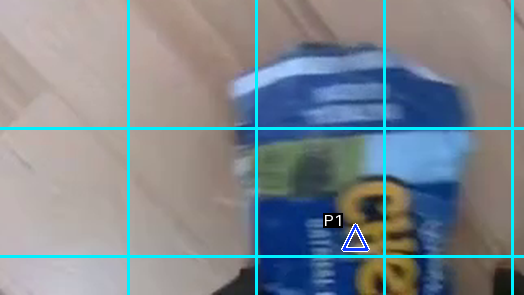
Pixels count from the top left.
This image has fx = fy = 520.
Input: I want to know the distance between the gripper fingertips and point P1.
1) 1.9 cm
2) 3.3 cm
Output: 2) 3.3 cm
